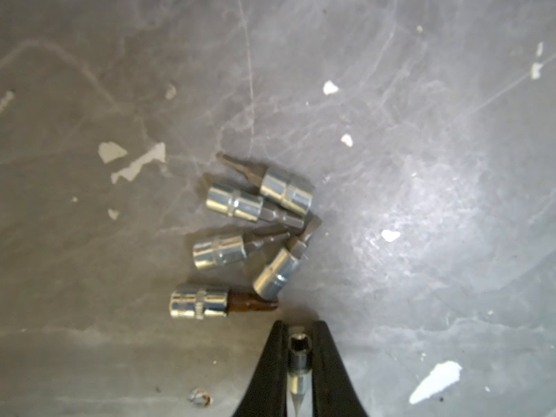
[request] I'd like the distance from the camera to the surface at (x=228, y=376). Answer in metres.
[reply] Somewhere near 0.10 m.
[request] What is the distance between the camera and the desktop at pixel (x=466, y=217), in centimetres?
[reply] 8 cm.
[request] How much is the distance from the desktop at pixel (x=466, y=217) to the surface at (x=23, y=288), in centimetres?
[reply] Roughly 18 cm in a straight line.
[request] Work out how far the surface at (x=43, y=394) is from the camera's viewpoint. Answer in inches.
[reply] 4 in or so.
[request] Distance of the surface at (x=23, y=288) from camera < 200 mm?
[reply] Yep.
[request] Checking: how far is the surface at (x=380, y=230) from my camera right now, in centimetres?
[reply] Roughly 9 cm from the viewpoint.
